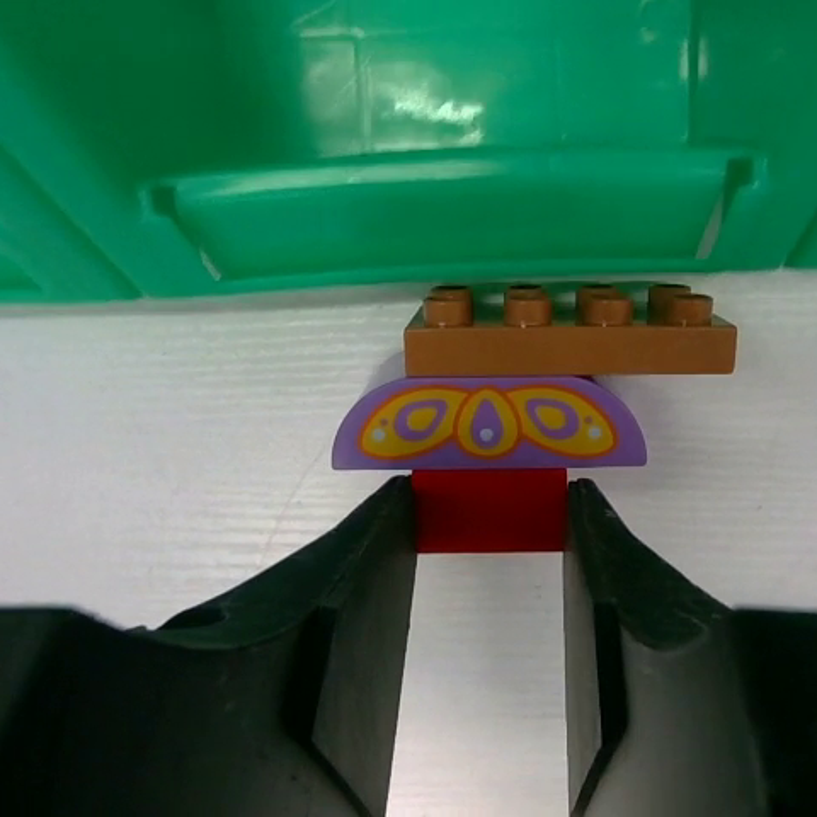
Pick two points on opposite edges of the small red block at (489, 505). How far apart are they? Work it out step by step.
Real size ≈ 1.8 cm
Edge pixels: (489, 470), (489, 552)
Apparent size = 552 − 470 = 82 px
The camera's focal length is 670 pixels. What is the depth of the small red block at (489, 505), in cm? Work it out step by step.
Distance = focal length × real size ÷ apparent size = 670 × 1.8 ÷ 82 = 14.7 cm
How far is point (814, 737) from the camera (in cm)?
3.1
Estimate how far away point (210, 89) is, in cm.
12.0
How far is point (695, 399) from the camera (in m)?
0.160
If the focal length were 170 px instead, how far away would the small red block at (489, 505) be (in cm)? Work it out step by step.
Distance = focal length × real size ÷ apparent size = 170 × 1.8 ÷ 82 = 3.7 cm
